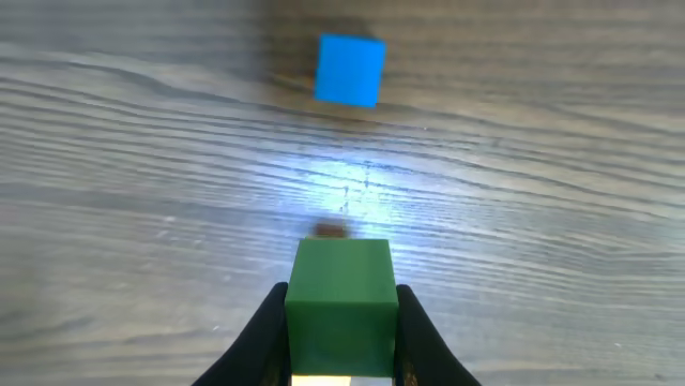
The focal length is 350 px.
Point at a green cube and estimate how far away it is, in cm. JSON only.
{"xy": [341, 288], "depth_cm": 8.5}
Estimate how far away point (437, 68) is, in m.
0.167
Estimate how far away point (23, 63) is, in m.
0.174
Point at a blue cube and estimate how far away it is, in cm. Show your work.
Position in the image: (350, 70)
Opposite edges: (344, 104), (353, 35)
Size in pixels = sqrt((353 - 344)**2 + (104 - 35)**2) = 70 px
True size ~ 2.7 cm
Depth = focal length * true size / size in pixels = 350 * 2.7 / 70 = 13.5 cm
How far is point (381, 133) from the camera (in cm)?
17.9
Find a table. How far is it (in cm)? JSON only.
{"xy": [127, 214], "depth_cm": 20.0}
